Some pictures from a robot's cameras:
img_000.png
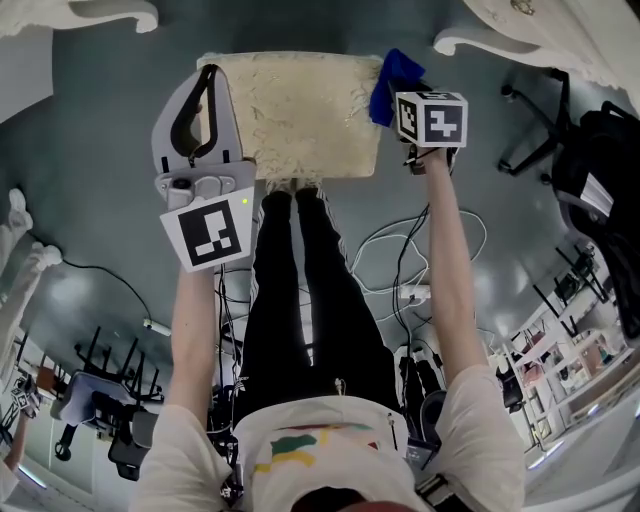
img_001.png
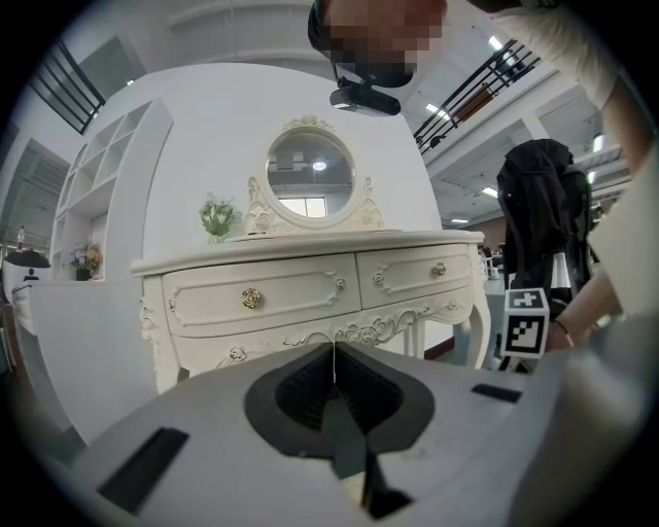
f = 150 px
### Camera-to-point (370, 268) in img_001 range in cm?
The depth is 32.3 centimeters.

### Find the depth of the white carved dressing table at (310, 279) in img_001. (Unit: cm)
About 28.8 centimeters from the camera.

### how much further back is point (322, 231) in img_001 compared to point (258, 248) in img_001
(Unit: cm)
Point (322, 231) in img_001 is farther by 45.7 centimeters.

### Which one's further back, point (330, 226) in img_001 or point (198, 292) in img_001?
Point (330, 226) in img_001, it's more distant.

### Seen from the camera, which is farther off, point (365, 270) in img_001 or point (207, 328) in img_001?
Point (365, 270) in img_001 is further.

